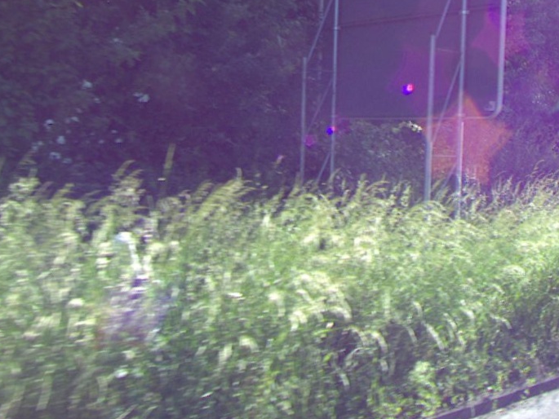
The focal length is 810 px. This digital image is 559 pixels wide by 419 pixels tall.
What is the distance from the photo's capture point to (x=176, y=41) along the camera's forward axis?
25.5 ft

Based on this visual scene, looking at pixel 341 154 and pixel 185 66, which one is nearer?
pixel 185 66

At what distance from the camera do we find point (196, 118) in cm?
859

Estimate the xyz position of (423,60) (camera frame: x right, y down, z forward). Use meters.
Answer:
(1.51, -1.52, 8.61)

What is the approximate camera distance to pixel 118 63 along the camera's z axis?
8105mm

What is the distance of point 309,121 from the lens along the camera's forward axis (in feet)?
34.6

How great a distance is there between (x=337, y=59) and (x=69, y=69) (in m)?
3.30

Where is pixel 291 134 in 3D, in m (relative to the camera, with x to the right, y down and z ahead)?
(0.12, -0.80, 8.97)

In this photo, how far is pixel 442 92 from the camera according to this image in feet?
27.8

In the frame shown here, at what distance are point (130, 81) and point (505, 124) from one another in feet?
28.1

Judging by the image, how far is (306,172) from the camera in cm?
935

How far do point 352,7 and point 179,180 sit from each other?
3132 mm

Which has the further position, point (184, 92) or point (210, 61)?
point (210, 61)

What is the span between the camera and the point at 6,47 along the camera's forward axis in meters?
7.04

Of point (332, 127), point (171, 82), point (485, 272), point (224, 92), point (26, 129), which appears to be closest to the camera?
point (485, 272)

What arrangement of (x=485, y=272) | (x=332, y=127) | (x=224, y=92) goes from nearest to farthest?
(x=485, y=272), (x=224, y=92), (x=332, y=127)

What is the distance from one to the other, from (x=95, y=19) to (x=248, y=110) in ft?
6.88

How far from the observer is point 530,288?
687 cm

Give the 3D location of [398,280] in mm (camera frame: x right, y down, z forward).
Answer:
(893, 506, 6233)

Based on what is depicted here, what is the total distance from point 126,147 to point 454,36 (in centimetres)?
350

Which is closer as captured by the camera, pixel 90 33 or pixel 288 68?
pixel 90 33

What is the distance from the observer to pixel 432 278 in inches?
237

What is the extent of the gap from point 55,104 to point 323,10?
3602mm
